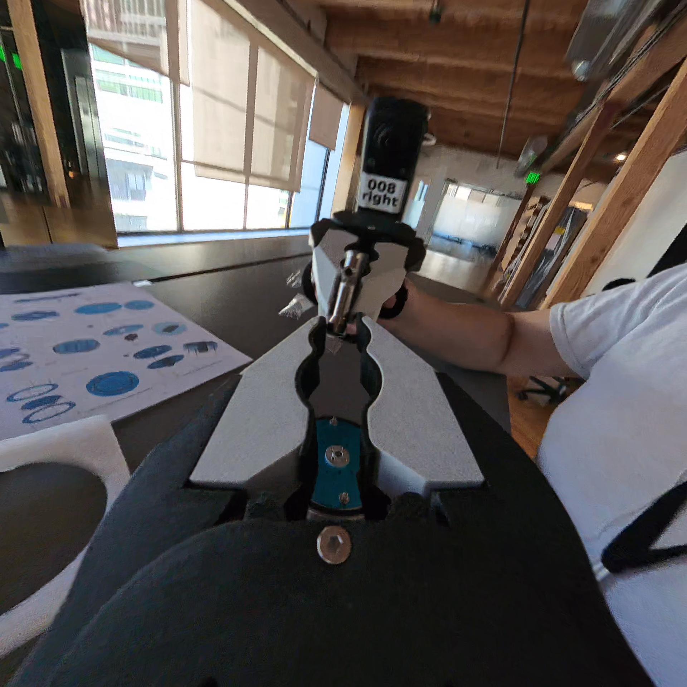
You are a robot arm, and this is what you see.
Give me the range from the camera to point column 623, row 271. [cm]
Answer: ~420.2 centimetres
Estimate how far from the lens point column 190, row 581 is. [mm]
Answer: ~46 millimetres
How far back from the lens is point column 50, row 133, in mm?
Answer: ~2036 millimetres
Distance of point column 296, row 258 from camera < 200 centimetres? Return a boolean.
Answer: True
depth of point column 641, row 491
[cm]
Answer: ~22.1 centimetres
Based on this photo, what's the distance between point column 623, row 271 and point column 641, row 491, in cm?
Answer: ~565.9 centimetres
